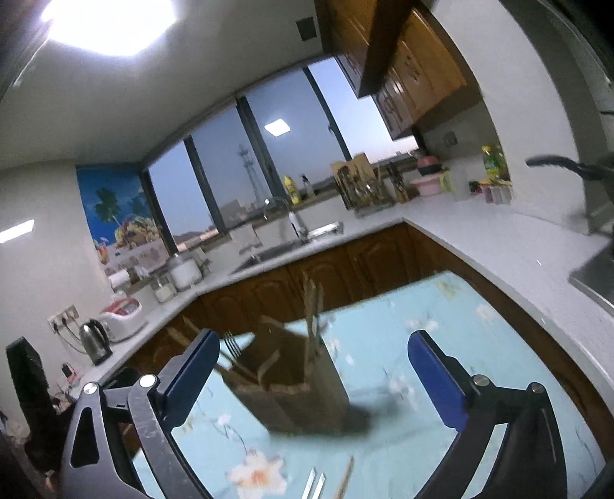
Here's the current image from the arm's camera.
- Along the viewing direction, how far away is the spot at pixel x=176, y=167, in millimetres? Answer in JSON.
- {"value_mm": 2008}
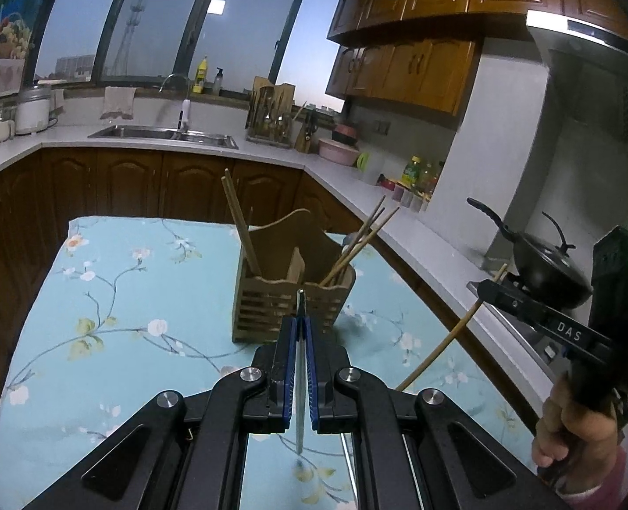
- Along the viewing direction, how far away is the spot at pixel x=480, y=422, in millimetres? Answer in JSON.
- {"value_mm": 329}
